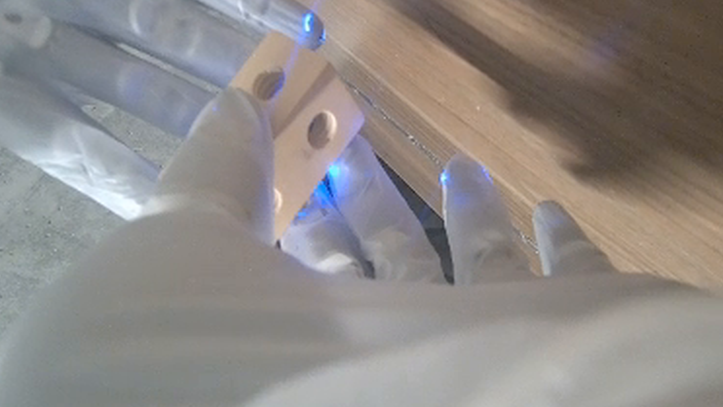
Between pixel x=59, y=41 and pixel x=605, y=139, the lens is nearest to pixel x=605, y=139.
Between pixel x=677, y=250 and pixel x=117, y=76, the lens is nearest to pixel x=677, y=250.
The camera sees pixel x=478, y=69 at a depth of 20.3cm.
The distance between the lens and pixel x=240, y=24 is 19.1cm.
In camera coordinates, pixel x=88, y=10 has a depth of 18.0cm.
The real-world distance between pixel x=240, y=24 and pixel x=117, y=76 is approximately 5.0cm.
